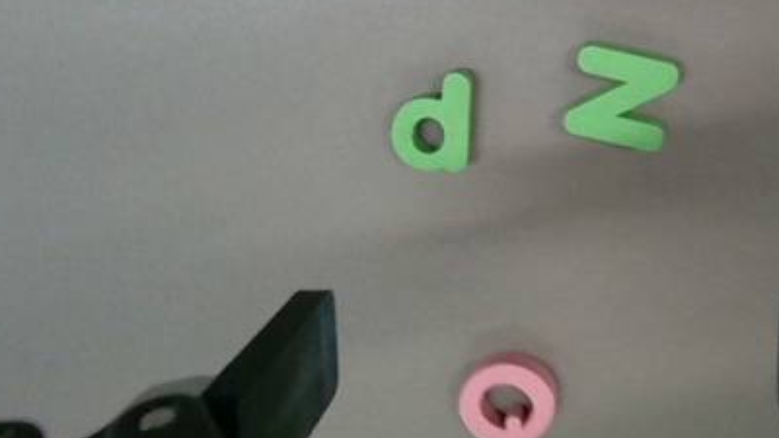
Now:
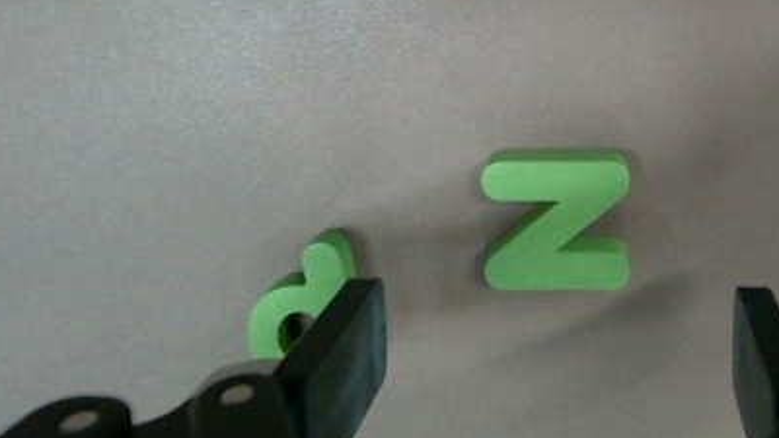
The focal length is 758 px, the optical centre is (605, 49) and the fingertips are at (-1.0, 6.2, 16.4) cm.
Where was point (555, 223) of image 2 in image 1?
[620, 96]
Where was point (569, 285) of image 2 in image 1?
[619, 141]
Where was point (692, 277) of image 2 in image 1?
[700, 155]
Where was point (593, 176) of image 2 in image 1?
[654, 70]
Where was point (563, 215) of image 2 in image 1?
[628, 92]
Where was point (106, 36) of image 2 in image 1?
out of view
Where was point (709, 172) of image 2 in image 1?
[731, 88]
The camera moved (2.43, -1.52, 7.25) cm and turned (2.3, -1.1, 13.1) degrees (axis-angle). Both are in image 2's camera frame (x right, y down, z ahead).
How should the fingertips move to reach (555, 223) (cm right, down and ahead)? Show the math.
Match in image 1: (620, 96)
Lens distortion: small
With the camera's turn undone = (620, 96) rotated by (-2.3, 1.1, -13.1) degrees = (648, 120)
Shift in y = 120 - 223 = -103 px
Pixels from centre = 120 - 49 = 71 px
Depth = (focal length * move down - pixels from centre * move ahead) / shift = (758 * (-1.52) - 71 * 7.25) / (-103) = (-1152.16 - 514.75) / (-103) = -1666.91 / (-103) = 16.2 cm
Right of the camera = (x - centre x) * depth / focal length = (555 - 605) * 16.2 / 758 = -1.1 cm
Down from the camera = (y - centre y) * depth / focal length = (223 - 49) * 16.2 / 758 = 3.7 cm
Offset = (right, down, depth) - fingertips = (-1.1, 3.7, 16.2) - (-1.0, 6.2, 16.4) = (-0.1, -2.5, -0.2) cm
If I closed now, would that point be between the fingertips? no
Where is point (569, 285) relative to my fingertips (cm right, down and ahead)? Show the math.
Match in image 1: (619, 141)
Lens distortion: small
With the camera's turn undone = (619, 141) rotated by (-2.3, 1.1, -13.1) degrees = (658, 165)
Shift in y = 165 - 285 = -120 px
Pixels from centre = 165 - 49 = 116 px
Depth = (focal length * move down - pixels from centre * move ahead) / shift = (758 * (-1.52) - 116 * 7.25) / (-120) = (-1152.16 - 841) / (-120) = -1993.16 / (-120) = 16.6 cm
Right of the camera = (x - centre x) * depth / focal length = (569 - 605) * 16.6 / 758 = -0.8 cm
Down from the camera = (y - centre y) * depth / focal length = (285 - 49) * 16.6 / 758 = 5.2 cm
Offset = (right, down, depth) - fingertips = (-0.8, 5.2, 16.6) - (-1.0, 6.2, 16.4) = (0.2, -1.0, 0.2) cm
If I closed now, would that point be between the fingertips? maybe
